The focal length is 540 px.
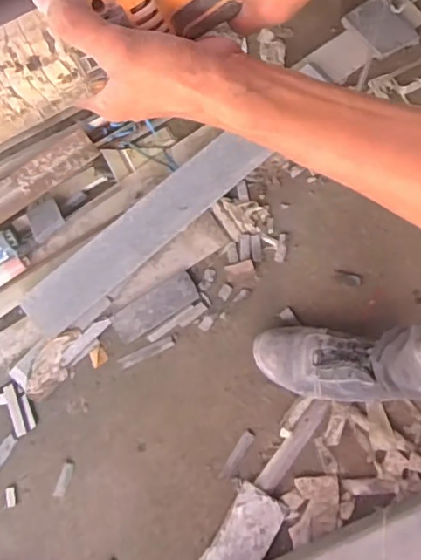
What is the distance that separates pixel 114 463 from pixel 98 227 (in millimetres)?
449

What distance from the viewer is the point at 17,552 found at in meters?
1.089

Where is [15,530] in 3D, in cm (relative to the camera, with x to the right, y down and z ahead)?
(-35.2, 44.2, 109.2)

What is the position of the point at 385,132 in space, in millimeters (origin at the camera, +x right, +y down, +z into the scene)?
(103, -87, 307)

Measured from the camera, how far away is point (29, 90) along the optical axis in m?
0.324

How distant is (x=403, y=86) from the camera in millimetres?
1166

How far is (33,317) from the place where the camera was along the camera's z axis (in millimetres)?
1086

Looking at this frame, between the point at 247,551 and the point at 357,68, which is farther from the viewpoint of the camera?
the point at 357,68

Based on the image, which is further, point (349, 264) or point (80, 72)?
point (349, 264)

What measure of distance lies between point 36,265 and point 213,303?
36.5 centimetres

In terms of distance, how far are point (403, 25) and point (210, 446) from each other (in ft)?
3.299

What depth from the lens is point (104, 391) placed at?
110.2cm

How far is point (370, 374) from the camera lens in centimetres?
95.1

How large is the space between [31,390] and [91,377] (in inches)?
4.42

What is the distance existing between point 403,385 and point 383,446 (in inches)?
10.37

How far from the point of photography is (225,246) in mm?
1129

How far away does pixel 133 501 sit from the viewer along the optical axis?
1098 mm

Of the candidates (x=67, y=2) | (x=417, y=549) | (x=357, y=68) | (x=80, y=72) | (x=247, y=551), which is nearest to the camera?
(x=67, y=2)

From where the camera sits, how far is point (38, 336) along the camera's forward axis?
1.093 metres

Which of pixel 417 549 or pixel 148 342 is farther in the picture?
pixel 148 342

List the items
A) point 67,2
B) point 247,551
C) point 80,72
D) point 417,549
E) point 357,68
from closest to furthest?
1. point 67,2
2. point 80,72
3. point 417,549
4. point 247,551
5. point 357,68

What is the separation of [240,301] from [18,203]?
49.8cm

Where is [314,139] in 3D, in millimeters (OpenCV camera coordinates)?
(62, -84, 313)
